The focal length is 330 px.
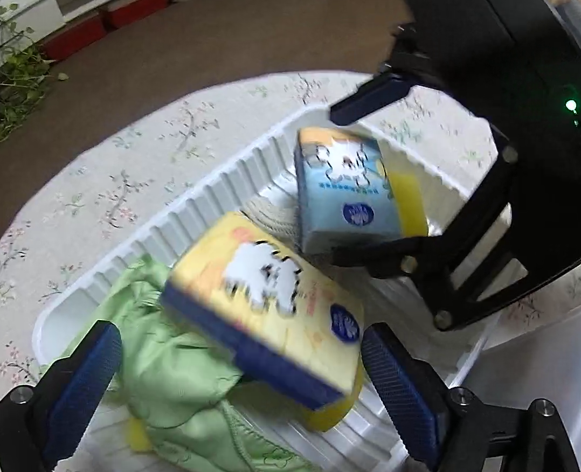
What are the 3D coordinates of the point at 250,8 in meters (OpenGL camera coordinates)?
(-0.157, 1.143, -1.381)

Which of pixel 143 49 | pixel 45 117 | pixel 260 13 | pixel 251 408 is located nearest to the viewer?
pixel 251 408

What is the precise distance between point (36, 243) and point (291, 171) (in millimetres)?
216

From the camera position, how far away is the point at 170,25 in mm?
1300

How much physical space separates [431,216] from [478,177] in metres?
0.08

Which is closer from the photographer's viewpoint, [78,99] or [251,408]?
[251,408]

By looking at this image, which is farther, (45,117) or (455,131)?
(45,117)

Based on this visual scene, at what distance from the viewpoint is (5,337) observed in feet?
0.56

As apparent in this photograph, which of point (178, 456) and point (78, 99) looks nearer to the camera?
point (178, 456)

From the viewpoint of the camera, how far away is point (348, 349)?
0.410 ft

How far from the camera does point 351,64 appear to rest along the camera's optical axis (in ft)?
3.68

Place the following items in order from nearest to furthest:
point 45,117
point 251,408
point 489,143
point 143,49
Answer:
1. point 251,408
2. point 489,143
3. point 45,117
4. point 143,49

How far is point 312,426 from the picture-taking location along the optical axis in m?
0.15

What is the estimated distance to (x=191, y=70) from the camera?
1.08m

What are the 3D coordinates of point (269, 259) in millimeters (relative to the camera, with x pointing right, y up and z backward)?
(-8, -9, -135)

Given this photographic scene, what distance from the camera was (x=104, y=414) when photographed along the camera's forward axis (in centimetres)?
14.2

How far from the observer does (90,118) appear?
0.96 meters

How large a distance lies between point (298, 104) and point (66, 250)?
0.24m

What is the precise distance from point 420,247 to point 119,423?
177mm

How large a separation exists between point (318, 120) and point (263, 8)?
1.53m

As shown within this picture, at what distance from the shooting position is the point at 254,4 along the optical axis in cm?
141.0

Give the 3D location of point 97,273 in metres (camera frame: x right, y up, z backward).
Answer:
(-0.115, -0.023, -0.175)

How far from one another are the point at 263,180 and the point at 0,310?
235 millimetres
